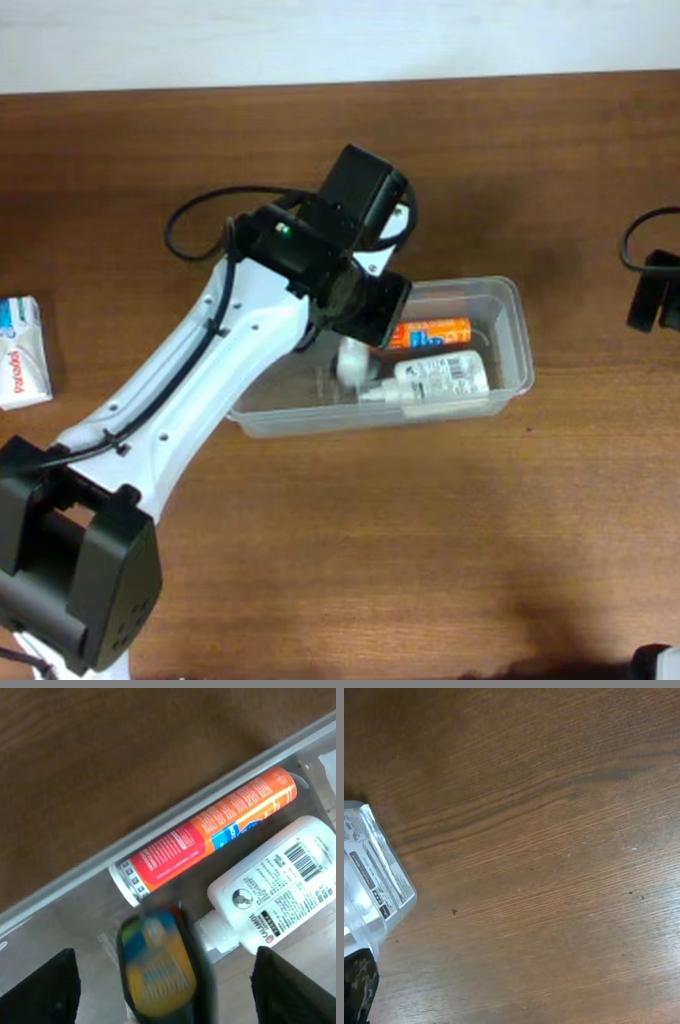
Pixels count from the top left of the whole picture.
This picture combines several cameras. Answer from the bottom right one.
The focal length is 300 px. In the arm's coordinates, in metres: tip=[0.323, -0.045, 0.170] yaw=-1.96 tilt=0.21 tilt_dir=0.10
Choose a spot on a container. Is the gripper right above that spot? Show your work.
Container: at (366, 865)
Where the gripper would land: (543, 846)
Error right in the image ≈ -0.133 m
Error up in the image ≈ -0.007 m
Image right, in the arm's axes = (cos(yaw), sin(yaw)) = (cos(-1.96), sin(-1.96)) = (-0.379, -0.925)
Image up, in the arm's axes = (-sin(yaw), cos(yaw)) = (0.925, -0.379)
Move = error right × image right + error up × image up = -0.133 × (-0.379, -0.925) + (-0.007) × (0.925, -0.379) = (0.044, 0.126) m
Goal = tip + move = (0.323, -0.045) + (0.044, 0.126) = (0.367, 0.081) m
Distance to move = √(0.044² + 0.126²) = 0.133 m
Lined up (within 0.02 m)? 0.133 ≥ 0.02, so no
